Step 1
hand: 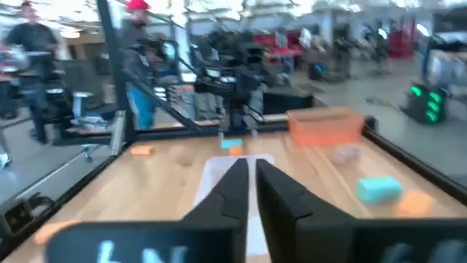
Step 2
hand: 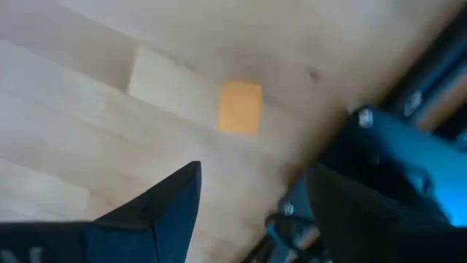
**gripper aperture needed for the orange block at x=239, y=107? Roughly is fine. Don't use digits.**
three centimetres

